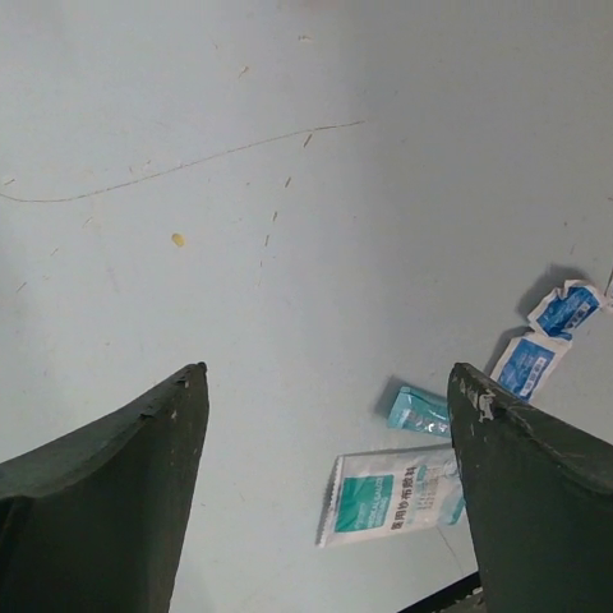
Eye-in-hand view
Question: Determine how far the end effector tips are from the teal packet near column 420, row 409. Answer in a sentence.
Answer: The Euclidean distance from the gripper fingertips to the teal packet near column 420, row 409 is 16.8 cm.

